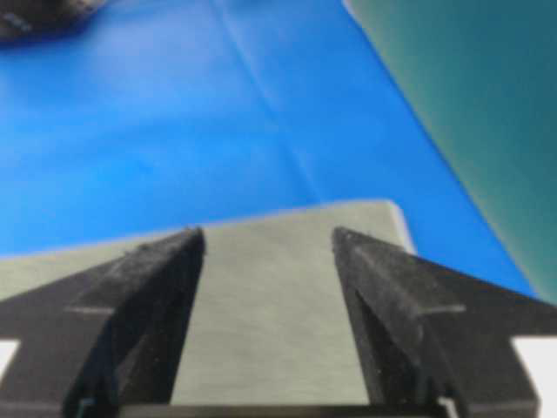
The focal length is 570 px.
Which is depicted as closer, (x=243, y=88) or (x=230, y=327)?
(x=230, y=327)

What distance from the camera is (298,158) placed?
51.2cm

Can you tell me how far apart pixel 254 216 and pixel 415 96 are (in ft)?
0.706

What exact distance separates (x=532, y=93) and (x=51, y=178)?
15.62 inches

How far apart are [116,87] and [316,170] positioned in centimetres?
22.1

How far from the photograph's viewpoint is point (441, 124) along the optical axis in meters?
0.530

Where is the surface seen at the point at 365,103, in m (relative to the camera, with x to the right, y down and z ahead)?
(0.090, -0.113, 0.560)

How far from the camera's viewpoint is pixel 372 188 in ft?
1.619

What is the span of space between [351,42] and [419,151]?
16.8 centimetres

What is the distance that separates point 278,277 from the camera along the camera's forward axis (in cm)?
42.8

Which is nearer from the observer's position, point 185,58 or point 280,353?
point 280,353

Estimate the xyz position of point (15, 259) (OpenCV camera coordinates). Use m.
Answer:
(-0.193, 0.031, 0.419)

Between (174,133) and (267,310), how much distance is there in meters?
0.205

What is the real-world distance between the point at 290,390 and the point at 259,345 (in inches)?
1.52

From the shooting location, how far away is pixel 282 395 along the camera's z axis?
0.370m

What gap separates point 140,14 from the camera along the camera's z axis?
636mm

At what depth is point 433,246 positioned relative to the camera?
1.507 ft

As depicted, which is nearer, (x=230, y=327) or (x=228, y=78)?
(x=230, y=327)

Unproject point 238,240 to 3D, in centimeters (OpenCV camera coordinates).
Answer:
(-2.9, 1.9, 44.8)

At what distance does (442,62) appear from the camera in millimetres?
519

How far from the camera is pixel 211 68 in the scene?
583 mm
